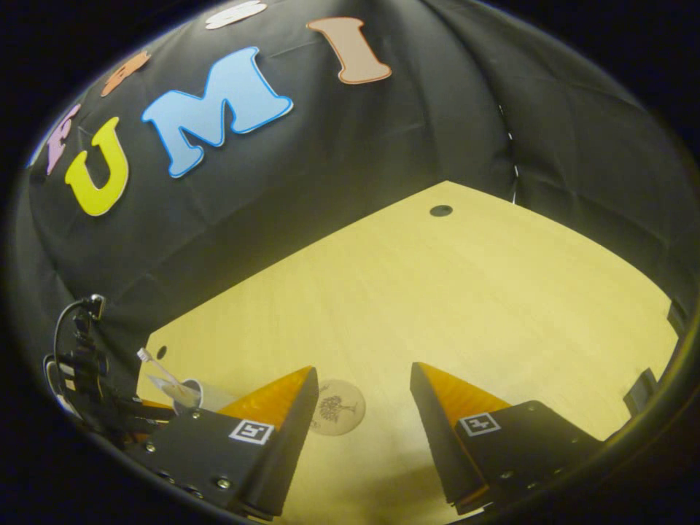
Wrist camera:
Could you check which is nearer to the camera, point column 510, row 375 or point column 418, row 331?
Point column 510, row 375
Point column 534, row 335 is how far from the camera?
0.202 m
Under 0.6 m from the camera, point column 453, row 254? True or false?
True
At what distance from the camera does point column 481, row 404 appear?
0.079 m
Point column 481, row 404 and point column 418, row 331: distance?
0.205 m
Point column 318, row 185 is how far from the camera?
0.561 m
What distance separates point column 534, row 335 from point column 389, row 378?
0.180 m
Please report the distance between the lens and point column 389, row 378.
0.239 m
